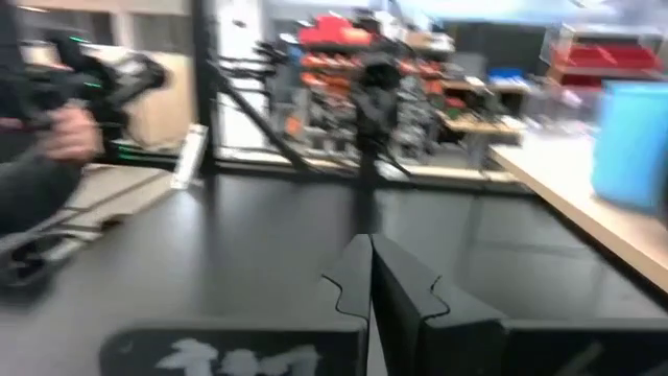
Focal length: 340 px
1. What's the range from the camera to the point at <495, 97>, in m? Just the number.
3.08
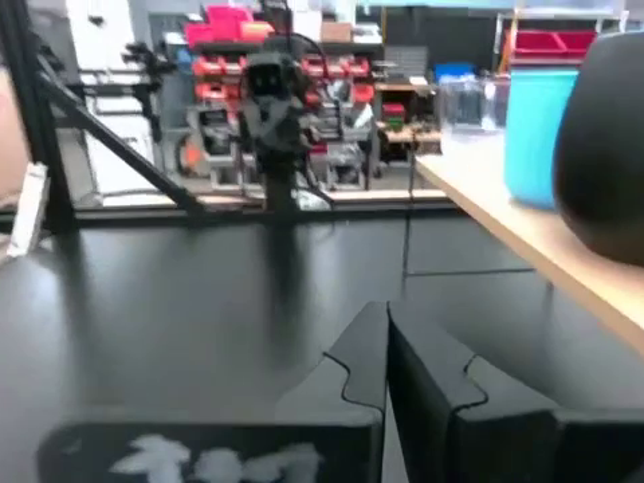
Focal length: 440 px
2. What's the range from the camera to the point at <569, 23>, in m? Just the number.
3.98
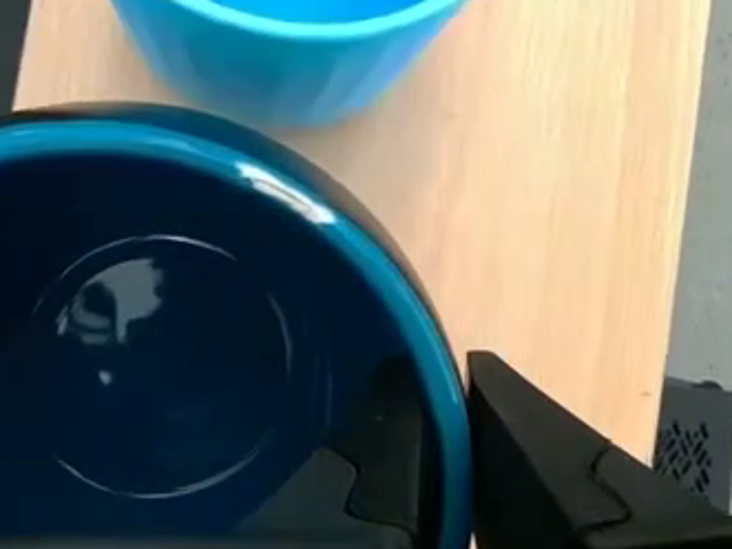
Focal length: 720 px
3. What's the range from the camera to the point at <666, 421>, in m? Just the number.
0.68
